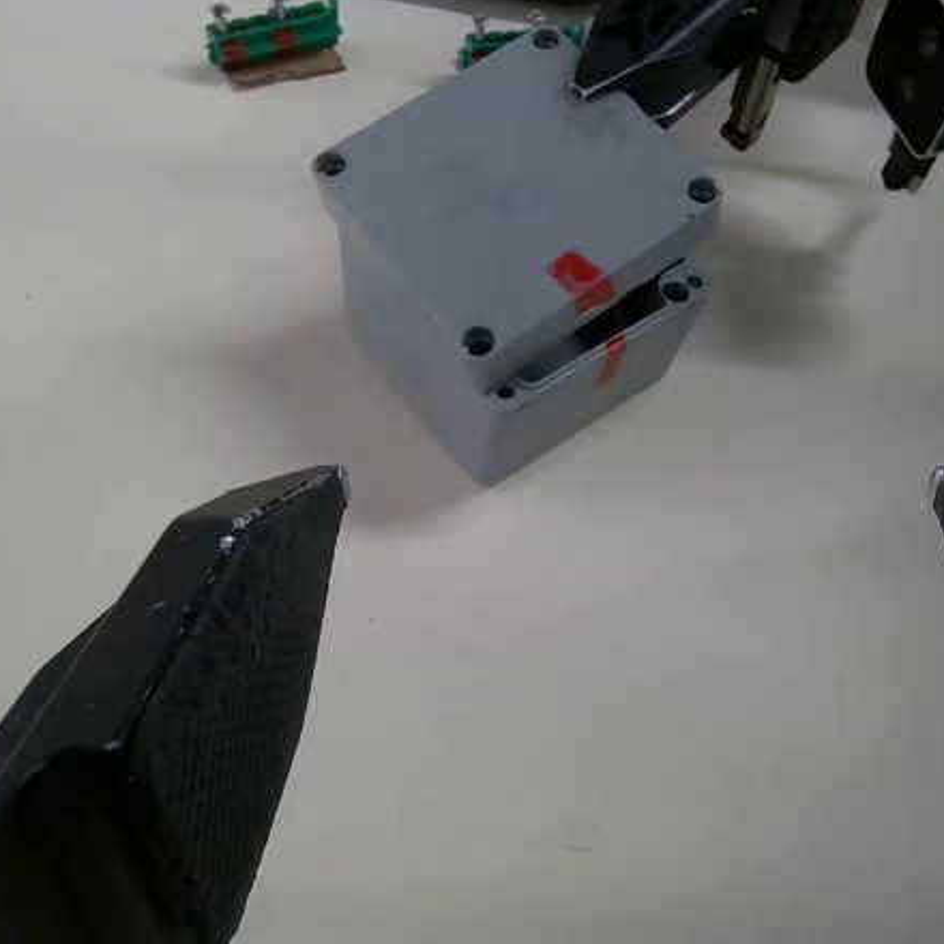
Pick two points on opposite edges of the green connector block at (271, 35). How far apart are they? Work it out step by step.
True span ≈ 4.7 cm
Edge pixels: (206, 50), (336, 21)
Span in the image = √((336 − 206)² + (50 − 21)²) = 133 px
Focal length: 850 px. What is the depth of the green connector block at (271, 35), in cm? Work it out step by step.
Distance = focal length × true span ÷ span in the image = 850 × 4.7 ÷ 133 = 30.0 cm
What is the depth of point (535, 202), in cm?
20.6
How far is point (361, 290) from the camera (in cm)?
22.5
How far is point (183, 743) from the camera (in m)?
0.062
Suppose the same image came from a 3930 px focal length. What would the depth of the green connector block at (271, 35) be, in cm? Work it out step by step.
Distance = focal length × true span ÷ span in the image = 3930 × 4.7 ÷ 133 = 138.9 cm
